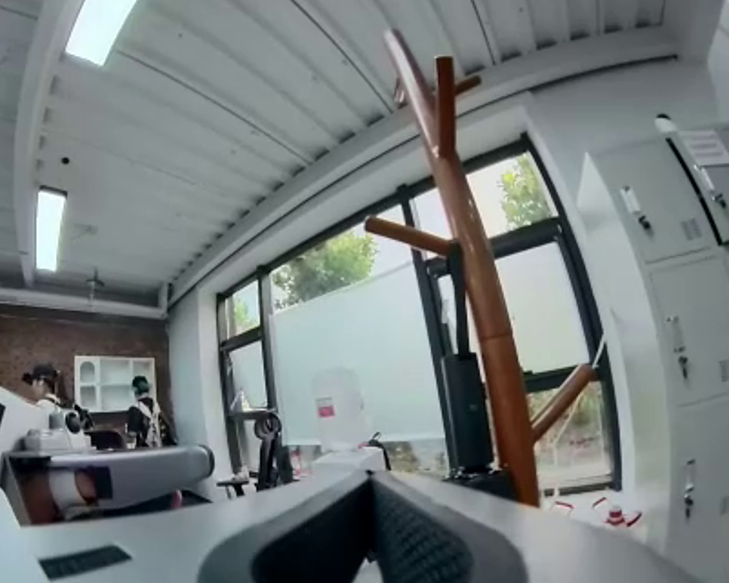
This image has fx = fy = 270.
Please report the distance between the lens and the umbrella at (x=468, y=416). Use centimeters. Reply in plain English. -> From where the picture was taken, the umbrella at (x=468, y=416) is about 18.7 centimeters away.
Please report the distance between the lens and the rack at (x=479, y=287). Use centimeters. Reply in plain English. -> From where the picture was taken, the rack at (x=479, y=287) is about 22.1 centimeters away.
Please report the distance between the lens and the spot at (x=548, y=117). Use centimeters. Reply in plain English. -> From where the picture was taken, the spot at (x=548, y=117) is about 132.4 centimeters away.
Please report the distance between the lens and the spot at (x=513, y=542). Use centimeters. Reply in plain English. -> From where the picture was taken, the spot at (x=513, y=542) is about 5.5 centimeters away.
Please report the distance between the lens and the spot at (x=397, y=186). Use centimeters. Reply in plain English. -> From where the picture was taken, the spot at (x=397, y=186) is about 209.7 centimeters away.
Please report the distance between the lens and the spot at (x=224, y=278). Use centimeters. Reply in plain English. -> From where the picture was taken, the spot at (x=224, y=278) is about 301.6 centimeters away.
